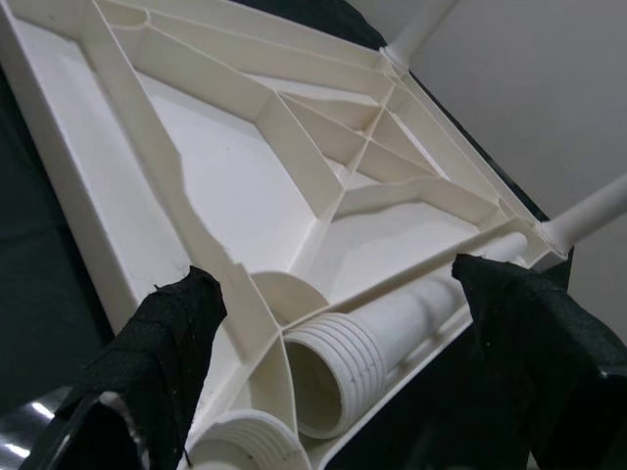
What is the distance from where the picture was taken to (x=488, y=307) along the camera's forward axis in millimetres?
85

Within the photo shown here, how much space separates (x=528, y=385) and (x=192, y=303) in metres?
0.066

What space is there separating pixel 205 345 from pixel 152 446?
2.6 centimetres

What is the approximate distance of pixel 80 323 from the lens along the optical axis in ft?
0.567

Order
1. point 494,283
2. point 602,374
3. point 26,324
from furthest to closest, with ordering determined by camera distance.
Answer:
point 26,324 > point 494,283 > point 602,374

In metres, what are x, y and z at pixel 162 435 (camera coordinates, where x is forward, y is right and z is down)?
(0.067, -0.026, 0.034)

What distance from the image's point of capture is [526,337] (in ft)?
0.235

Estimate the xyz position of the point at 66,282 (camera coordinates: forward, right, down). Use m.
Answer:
(0.179, -0.115, 0.022)

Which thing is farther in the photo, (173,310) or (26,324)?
(26,324)

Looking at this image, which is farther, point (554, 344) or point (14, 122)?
point (14, 122)

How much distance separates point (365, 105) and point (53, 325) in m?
0.308

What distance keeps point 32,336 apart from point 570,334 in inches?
7.39

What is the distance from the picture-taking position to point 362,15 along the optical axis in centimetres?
78.1

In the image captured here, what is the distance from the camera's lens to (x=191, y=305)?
0.262ft

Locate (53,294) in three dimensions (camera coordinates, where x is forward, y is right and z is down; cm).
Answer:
(17.4, -11.7, 2.6)

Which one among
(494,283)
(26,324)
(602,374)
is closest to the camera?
(602,374)

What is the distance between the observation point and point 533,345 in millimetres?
70

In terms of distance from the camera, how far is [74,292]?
17.9 cm

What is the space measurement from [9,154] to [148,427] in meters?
0.194

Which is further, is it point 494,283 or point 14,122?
point 14,122

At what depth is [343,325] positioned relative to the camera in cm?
16.2

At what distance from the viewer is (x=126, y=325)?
0.233 ft
